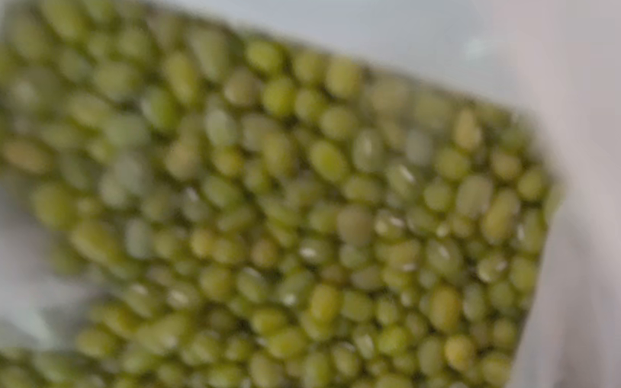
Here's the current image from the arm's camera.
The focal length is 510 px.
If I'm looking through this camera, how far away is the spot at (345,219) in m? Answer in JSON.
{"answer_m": 0.087}
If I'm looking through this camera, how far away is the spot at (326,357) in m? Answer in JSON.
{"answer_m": 0.083}
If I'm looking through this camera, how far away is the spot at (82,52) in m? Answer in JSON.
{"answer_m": 0.096}
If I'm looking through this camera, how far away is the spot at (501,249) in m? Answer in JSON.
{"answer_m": 0.084}
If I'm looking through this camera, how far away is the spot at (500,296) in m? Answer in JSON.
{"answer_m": 0.083}
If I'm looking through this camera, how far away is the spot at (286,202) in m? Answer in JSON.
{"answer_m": 0.088}
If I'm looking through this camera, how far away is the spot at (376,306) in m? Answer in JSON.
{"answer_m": 0.084}
